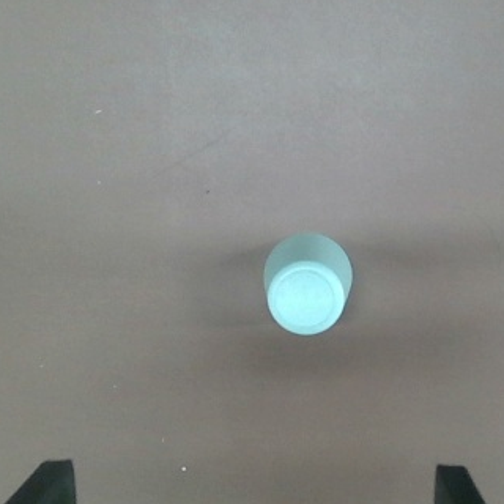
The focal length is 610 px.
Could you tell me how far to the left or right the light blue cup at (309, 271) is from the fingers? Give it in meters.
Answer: 0.019 m to the right
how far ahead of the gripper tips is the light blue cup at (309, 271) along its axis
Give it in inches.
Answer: approximately 10.7 in
